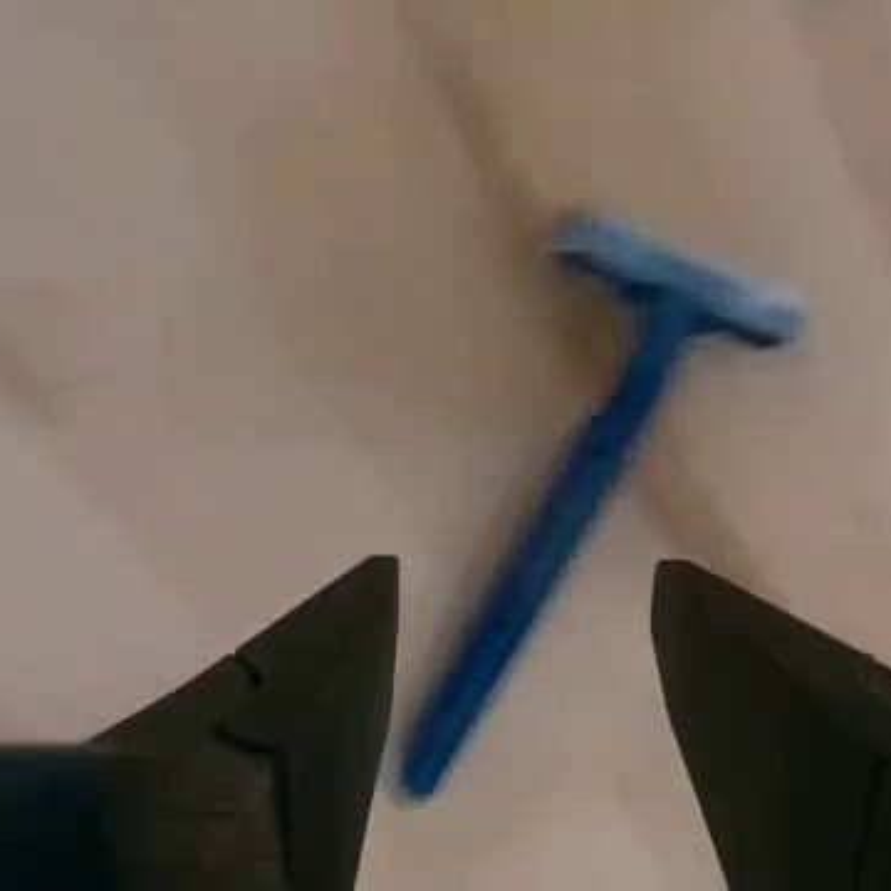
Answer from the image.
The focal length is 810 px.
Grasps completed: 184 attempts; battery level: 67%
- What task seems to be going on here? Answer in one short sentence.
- The gripper seems to be lining up to pick up a blue razor.
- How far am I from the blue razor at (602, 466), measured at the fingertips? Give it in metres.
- Approx. 0.036 metres
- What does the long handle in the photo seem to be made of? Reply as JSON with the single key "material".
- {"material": "plastic"}
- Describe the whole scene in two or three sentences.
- A blue disposable razor lies diagonally on a pale beige surface with some darker streaks or folds. Two dark gripper fingers come in from the bottom left and bottom right, on either side of the handle. The picture is rather blurry.
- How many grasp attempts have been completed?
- 184 attempts
